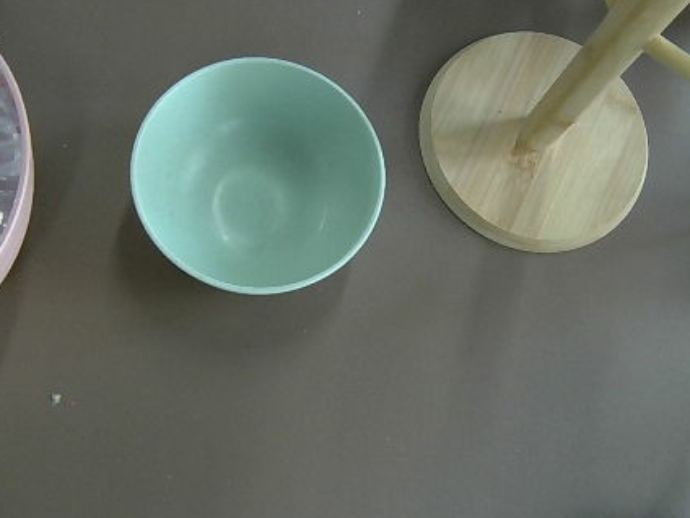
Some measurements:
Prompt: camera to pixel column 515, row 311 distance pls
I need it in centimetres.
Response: 45.6 centimetres.

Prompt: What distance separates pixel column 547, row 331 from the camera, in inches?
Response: 17.9 inches.

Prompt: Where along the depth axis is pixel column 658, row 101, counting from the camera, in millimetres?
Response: 509 millimetres.

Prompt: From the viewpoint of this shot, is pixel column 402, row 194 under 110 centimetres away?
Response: Yes.

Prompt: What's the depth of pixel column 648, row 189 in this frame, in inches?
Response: 19.3 inches.

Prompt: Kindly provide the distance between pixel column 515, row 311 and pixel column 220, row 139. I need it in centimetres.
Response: 20.4 centimetres.

